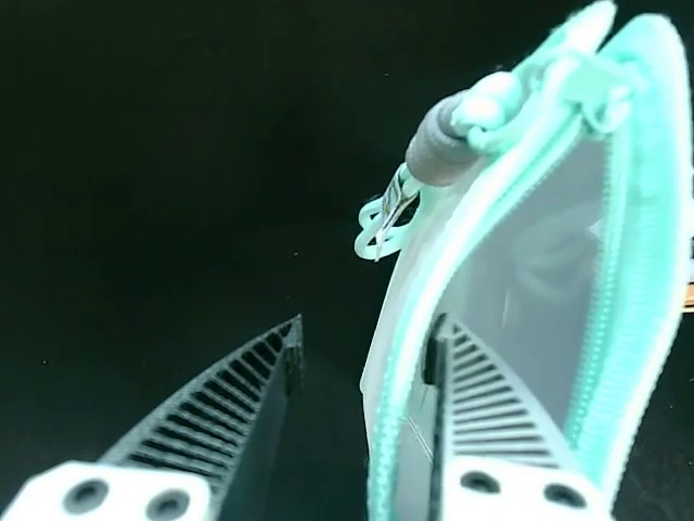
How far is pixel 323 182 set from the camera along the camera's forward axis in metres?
0.287

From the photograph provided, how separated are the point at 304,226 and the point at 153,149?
11.0cm

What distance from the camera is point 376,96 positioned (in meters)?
0.280

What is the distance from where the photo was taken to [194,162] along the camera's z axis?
0.302 m

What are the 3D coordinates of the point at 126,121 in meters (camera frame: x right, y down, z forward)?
(-0.142, -0.093, 0.318)

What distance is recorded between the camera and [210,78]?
29.9cm

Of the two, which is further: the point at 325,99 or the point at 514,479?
the point at 325,99

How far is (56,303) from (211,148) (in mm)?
158

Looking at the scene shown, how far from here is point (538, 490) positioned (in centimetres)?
7.4

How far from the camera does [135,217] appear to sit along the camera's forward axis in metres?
0.318

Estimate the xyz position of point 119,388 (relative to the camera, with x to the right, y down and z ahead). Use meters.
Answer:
(-0.150, 0.081, 0.325)

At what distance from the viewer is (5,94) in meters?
0.346

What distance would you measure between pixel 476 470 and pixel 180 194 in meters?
0.270

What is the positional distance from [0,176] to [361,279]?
0.274 m

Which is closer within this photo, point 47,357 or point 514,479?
point 514,479

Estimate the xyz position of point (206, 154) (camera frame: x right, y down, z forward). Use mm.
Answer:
(-86, -68, 300)

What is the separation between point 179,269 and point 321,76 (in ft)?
0.483

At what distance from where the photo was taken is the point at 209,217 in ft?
0.991

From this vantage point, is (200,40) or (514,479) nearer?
(514,479)

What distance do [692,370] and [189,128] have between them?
31.1 centimetres

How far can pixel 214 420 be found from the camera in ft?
0.328
